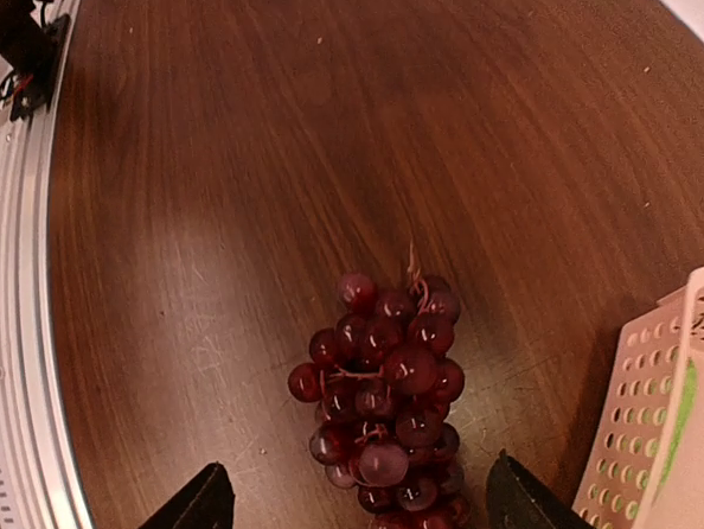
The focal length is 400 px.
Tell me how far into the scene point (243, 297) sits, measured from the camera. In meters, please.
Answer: 0.250 m
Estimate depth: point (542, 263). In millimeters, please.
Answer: 234 mm
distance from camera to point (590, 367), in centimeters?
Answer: 21.1 cm
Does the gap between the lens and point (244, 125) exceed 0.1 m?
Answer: Yes
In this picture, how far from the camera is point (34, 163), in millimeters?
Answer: 320 mm
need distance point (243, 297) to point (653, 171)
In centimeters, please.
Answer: 31.5 cm
